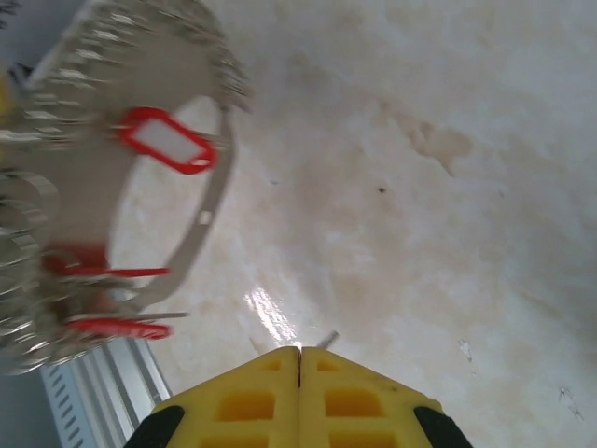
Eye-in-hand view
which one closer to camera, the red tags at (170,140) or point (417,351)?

red tags at (170,140)

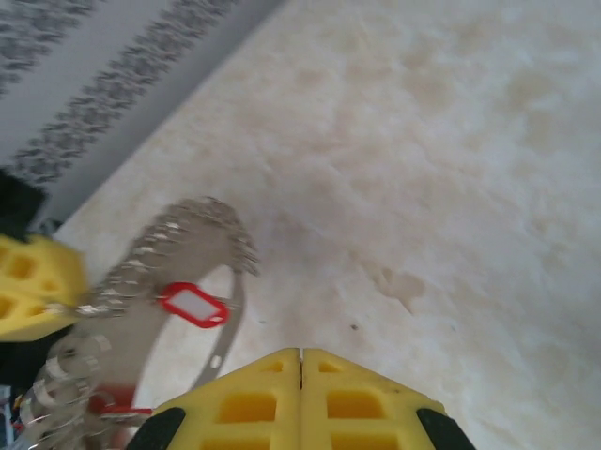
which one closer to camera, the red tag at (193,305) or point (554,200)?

red tag at (193,305)

